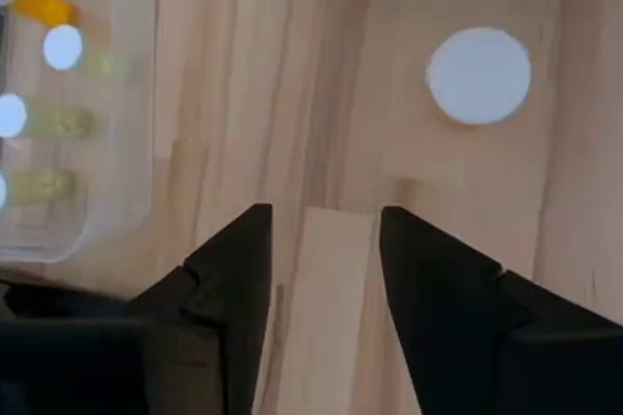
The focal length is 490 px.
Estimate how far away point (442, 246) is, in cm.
8.3
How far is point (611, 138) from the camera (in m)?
0.27
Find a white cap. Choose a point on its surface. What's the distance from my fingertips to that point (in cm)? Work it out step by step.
Where the fingertips would meet: at (335, 233), depth ≈ 11.0 cm
White cap: at (478, 68), depth ≈ 22.3 cm
Ahead = object depth - fingertip depth = 22.3 - 11.0 = 11.3 cm
Right of the fingertips ≈ 7.6 cm
Down from the fingertips ≈ -5.5 cm
Distance = sqrt(ahead^2 + right^2 + down^2) = sqrt(11.3^2 + 7.6^2 + (-5.5)^2) = 14.7 cm
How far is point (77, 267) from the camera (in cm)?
34.0
